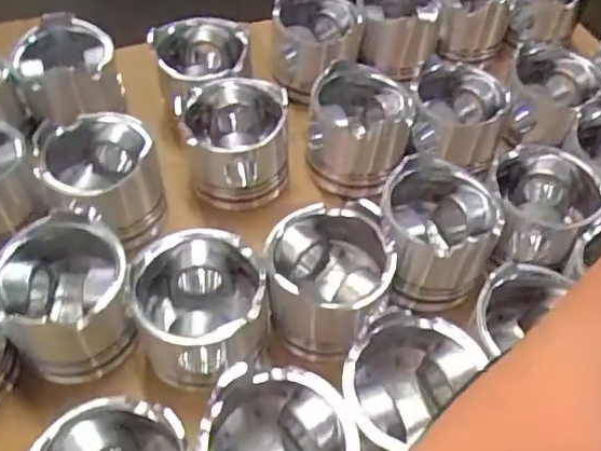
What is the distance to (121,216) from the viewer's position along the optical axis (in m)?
0.52

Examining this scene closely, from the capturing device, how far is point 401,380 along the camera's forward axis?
17.03 inches

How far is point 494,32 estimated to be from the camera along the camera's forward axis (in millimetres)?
709

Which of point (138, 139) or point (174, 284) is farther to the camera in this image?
point (138, 139)

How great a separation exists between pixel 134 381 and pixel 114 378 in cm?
1.9

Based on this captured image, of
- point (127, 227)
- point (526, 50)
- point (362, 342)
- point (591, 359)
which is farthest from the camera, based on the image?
point (526, 50)

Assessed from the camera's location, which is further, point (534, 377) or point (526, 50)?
point (526, 50)

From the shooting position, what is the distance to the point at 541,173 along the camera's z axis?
53.2 centimetres

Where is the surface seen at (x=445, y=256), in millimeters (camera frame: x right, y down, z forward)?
(104, 22, 455)

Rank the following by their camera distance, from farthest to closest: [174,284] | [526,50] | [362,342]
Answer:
1. [526,50]
2. [174,284]
3. [362,342]

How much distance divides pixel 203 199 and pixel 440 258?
227 mm

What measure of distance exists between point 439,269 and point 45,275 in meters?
0.29

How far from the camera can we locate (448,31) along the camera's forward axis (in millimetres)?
691

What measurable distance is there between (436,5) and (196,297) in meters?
0.42

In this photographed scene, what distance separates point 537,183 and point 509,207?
8.7 cm

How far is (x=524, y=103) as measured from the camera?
2.019 ft

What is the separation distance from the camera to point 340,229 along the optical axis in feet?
1.60

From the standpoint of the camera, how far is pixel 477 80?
1.971 feet

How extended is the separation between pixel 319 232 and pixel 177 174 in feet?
0.60

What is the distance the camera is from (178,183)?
1.929 ft

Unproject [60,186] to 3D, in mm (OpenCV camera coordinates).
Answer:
(-182, -30, 479)

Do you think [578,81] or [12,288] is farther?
[578,81]

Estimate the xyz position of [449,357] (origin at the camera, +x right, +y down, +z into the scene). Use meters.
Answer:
(0.096, 0.085, 0.407)
